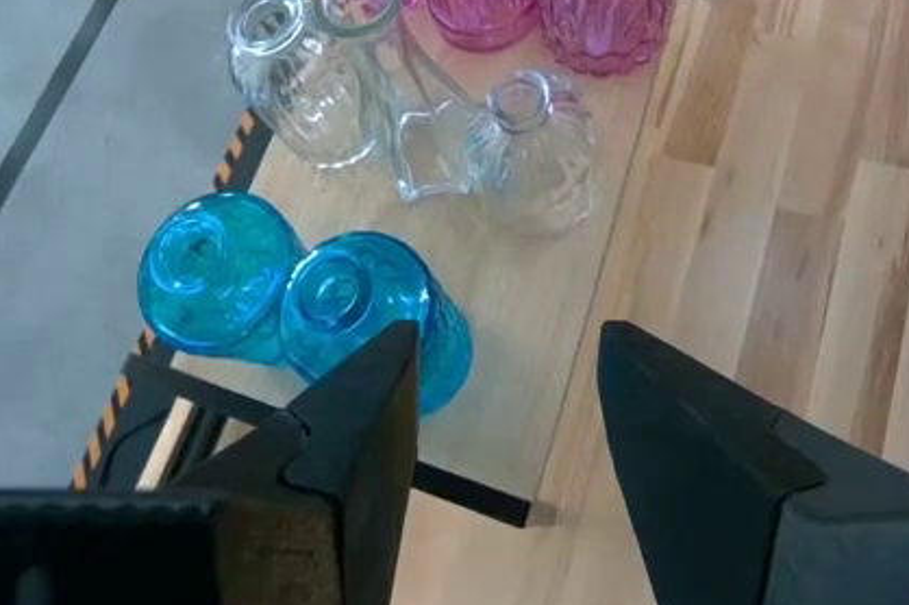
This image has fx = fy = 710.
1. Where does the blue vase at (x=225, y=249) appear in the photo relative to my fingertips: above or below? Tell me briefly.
In the photo, the blue vase at (x=225, y=249) is above the fingertips.
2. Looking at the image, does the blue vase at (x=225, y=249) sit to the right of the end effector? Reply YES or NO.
NO.
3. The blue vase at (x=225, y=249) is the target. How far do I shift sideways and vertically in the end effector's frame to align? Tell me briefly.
The gripper should go 4.0 inches left and 1.8 inches down.
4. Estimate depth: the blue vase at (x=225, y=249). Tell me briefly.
The depth of the blue vase at (x=225, y=249) is 10.9 inches.
